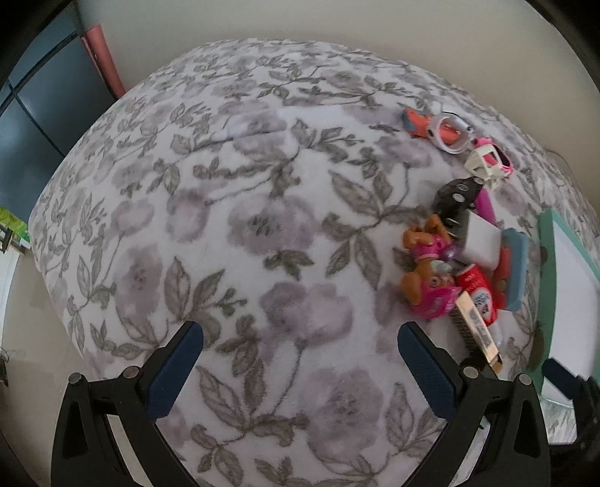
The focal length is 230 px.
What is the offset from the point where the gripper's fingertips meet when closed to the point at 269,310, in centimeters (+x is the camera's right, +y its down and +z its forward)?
(-2.1, 0.3, 3.2)

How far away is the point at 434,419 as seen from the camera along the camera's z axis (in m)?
0.12

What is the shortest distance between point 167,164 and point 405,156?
264 mm

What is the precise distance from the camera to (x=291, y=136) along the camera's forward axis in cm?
21.7

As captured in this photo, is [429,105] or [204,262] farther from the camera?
[429,105]

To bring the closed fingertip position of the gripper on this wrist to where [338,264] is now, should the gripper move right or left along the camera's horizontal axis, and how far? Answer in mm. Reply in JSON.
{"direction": "right", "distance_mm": 30}

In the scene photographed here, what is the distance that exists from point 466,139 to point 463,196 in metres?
0.10

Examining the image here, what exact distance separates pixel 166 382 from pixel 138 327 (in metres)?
0.13

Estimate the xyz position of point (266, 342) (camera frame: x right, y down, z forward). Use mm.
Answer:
(-23, 60, 154)

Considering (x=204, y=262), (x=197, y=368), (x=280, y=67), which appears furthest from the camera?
(x=280, y=67)

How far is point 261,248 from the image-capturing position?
183 mm

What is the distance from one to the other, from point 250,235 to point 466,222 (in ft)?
0.61

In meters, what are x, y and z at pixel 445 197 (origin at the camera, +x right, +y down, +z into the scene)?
(0.131, -0.054, 0.172)

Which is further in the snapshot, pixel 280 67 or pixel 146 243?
pixel 280 67

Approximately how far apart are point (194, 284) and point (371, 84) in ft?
1.08

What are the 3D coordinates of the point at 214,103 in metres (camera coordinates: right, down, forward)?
(-0.110, -0.202, 0.237)

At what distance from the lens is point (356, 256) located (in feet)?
0.58

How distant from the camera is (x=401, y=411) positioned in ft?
0.43

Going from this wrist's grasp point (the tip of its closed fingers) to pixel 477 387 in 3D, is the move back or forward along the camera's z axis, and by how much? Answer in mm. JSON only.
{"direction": "back", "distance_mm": 81}

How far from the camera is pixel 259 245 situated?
0.604 feet

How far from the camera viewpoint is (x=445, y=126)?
20.2cm

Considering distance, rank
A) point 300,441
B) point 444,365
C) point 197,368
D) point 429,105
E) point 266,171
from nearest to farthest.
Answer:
point 444,365, point 300,441, point 197,368, point 266,171, point 429,105

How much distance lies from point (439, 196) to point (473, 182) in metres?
0.05

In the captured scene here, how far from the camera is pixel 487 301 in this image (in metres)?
0.14

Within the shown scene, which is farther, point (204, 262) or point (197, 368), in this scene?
point (204, 262)

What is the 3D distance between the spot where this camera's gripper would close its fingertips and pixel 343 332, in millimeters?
45

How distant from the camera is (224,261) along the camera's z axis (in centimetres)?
17.9
